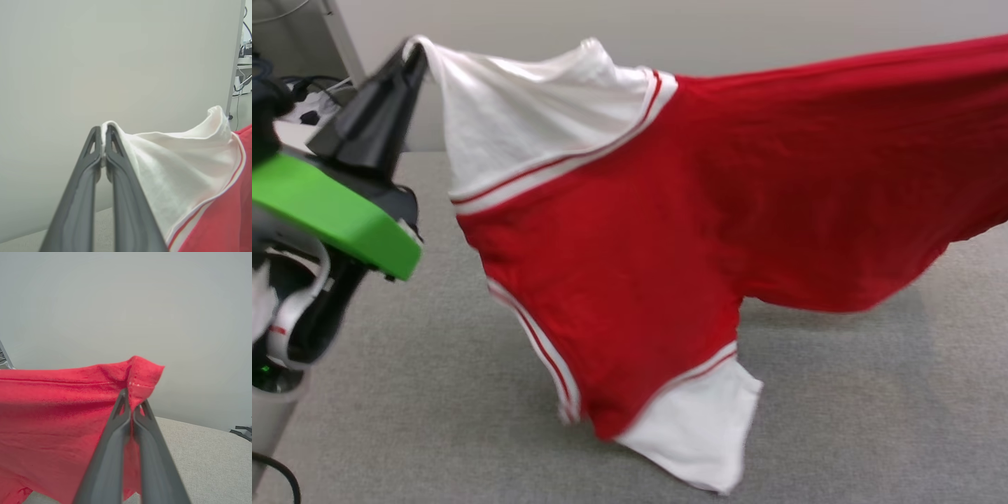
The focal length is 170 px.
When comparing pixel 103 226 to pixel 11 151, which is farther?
pixel 11 151

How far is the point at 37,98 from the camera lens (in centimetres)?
52.7

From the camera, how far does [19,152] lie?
552mm

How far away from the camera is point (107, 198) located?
29.24 inches

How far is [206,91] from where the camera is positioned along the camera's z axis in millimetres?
846

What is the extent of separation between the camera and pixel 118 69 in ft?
2.043

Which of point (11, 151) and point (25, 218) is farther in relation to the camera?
point (25, 218)

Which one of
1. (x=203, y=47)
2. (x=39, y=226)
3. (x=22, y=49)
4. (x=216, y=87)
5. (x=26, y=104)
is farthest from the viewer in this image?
(x=216, y=87)

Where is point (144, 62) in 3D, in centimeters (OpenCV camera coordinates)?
(6.7, -24.2, 65.9)

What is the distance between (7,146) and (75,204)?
0.609 meters

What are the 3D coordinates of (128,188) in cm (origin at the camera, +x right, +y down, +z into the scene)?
(0.1, 2.4, 6.8)

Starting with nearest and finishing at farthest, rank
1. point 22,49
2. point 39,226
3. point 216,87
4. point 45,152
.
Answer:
point 22,49
point 45,152
point 39,226
point 216,87

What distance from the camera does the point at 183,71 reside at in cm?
75.3

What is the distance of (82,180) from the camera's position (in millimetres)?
69

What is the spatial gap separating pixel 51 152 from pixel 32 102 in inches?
7.69

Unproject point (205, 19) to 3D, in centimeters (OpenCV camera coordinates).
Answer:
(31.4, -42.8, 71.7)

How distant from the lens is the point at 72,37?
0.518 meters

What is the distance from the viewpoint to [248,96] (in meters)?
4.145

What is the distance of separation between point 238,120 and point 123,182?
3408 millimetres

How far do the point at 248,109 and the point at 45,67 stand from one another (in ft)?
12.377

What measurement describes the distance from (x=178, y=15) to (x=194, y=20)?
0.255 feet

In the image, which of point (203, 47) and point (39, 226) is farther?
point (203, 47)

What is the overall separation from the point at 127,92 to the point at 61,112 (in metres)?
0.262
